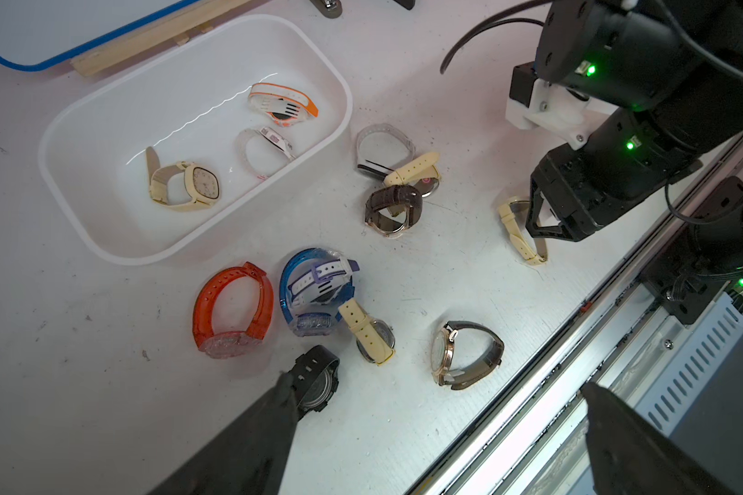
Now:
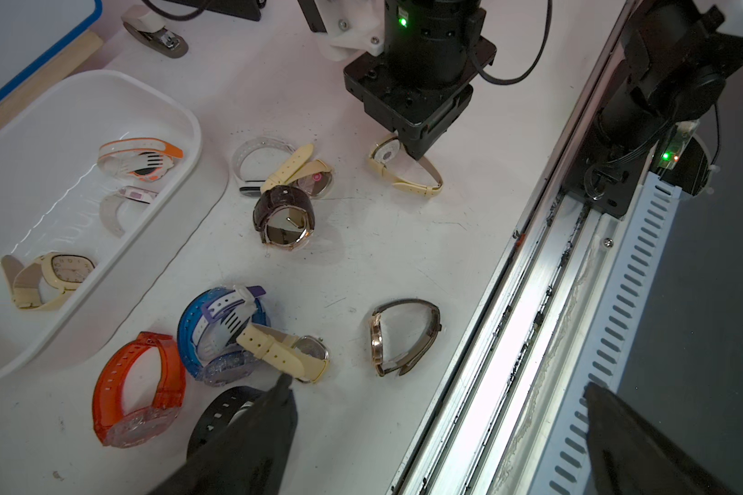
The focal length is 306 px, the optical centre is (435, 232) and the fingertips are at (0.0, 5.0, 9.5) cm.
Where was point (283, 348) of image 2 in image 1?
[372, 331]
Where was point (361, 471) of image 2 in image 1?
[393, 459]
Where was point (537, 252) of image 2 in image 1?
[599, 325]
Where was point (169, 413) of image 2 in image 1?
[253, 343]
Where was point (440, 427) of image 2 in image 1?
[471, 449]
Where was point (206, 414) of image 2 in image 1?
[298, 364]
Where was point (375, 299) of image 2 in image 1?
[446, 310]
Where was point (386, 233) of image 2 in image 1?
[471, 254]
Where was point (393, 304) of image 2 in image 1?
[468, 326]
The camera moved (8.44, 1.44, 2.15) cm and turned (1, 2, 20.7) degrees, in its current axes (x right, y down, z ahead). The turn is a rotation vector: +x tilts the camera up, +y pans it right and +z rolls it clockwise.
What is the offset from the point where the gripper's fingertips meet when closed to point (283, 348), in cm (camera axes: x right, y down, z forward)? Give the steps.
Match in image 1: (372, 331)
Lens distortion: small
With the camera's turn undone = (372, 331) rotated by (-1, -2, -20.7) degrees = (401, 355)
Disparity in x = 401 - 283 = 118 px
Pixels from centre = 401 - 435 = -34 px
Depth = (focal length * move right - pixels from centre * move ahead) / disparity = (306 * 8.44 - (-34) * 2.15) / 118 = (2582.64 - (-73.1)) / 118 = 2655.74 / 118 = 22.5 cm
Right of the camera ≈ -11.2 cm
Down from the camera ≈ 8.0 cm
Offset = (right, down, depth) - fingertips = (-11.2, 8.0, 22.5) - (0.0, 5.0, 9.5) = (-11.2, 3.0, 13.0) cm
Between the fingers? no
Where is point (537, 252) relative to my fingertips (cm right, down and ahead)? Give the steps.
Match in image 1: (599, 325)
Lens distortion: small
With the camera's turn undone = (599, 325) rotated by (-1, -2, -20.7) degrees = (609, 268)
Disparity in x = 609 - 537 = 72 px
Pixels from centre = 609 - 435 = 174 px
Depth = (focal length * move right - pixels from centre * move ahead) / disparity = (306 * 8.44 - 174 * 2.15) / 72 = (2582.64 - 374.1) / 72 = 2208.54 / 72 = 30.7 cm
Right of the camera = (x - centre x) * depth / focal length = (537 - 435) * 30.7 / 306 = 10.2 cm
Down from the camera = (y - centre y) * depth / focal length = (252 - 232) * 30.7 / 306 = 2.0 cm
Offset = (right, down, depth) - fingertips = (10.2, 2.0, 30.7) - (0.0, 5.0, 9.5) = (10.2, -3.0, 21.2) cm
Between the fingers? no
